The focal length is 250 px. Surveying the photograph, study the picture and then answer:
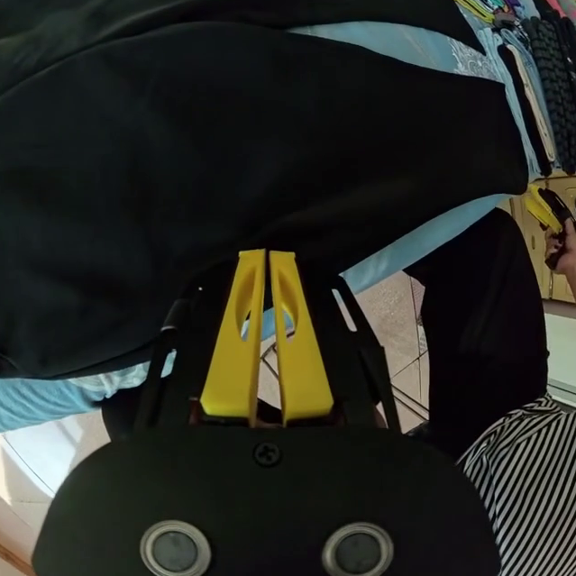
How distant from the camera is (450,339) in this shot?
18.41 inches

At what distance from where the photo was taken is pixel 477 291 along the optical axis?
0.419 metres

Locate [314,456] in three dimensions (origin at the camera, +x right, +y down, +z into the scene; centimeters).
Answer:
(0.6, 3.8, 5.1)

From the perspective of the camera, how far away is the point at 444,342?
0.482 meters

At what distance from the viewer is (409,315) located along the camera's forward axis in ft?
4.020

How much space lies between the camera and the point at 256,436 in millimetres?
54

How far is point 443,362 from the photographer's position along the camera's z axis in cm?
47.7

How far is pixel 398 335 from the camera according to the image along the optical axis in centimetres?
124.8

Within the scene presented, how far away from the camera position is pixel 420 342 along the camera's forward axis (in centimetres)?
127.9

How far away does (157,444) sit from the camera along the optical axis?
0.049 metres
